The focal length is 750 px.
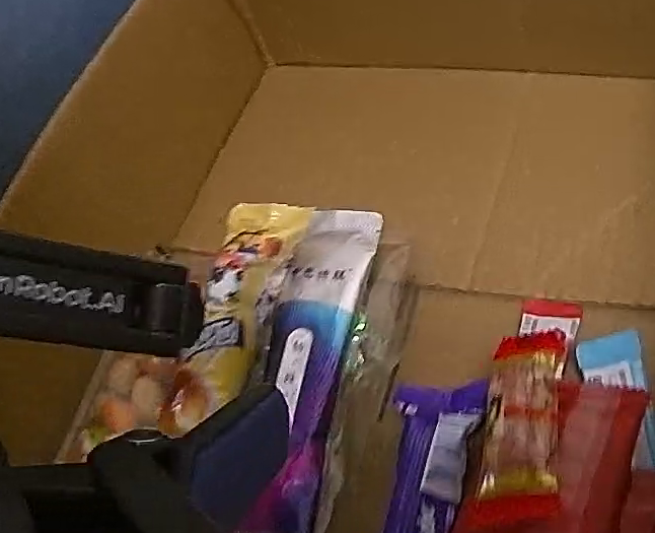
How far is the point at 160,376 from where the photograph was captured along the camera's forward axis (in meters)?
0.313

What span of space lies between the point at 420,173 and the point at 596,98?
0.311 feet

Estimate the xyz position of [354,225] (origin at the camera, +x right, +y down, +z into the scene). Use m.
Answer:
(0.011, -0.017, 0.325)

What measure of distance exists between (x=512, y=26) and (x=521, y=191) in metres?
0.086

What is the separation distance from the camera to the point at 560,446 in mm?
242

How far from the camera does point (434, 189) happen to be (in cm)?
35.3

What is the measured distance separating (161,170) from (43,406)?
132mm

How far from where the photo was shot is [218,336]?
28.7cm

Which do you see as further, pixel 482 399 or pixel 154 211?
pixel 154 211

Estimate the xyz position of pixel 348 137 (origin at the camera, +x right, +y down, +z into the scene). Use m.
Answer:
(0.010, -0.067, 0.391)

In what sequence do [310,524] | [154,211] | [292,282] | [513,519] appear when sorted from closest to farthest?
[513,519], [310,524], [292,282], [154,211]

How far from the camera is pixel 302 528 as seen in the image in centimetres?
26.0

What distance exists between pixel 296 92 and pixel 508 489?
266 millimetres

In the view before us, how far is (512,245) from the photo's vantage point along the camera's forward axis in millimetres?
321

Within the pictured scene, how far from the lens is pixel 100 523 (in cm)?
9.2

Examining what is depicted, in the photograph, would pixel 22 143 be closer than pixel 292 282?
No

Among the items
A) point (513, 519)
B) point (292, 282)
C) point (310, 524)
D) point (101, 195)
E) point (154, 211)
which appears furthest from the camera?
point (154, 211)

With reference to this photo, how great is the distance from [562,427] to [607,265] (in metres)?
0.084

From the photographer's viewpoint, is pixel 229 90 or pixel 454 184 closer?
pixel 454 184

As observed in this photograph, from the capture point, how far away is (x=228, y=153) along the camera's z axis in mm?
413

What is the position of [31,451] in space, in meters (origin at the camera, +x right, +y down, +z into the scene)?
(-0.133, 0.080, 0.311)

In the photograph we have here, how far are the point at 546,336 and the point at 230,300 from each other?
0.120 m

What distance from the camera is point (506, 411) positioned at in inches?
9.74
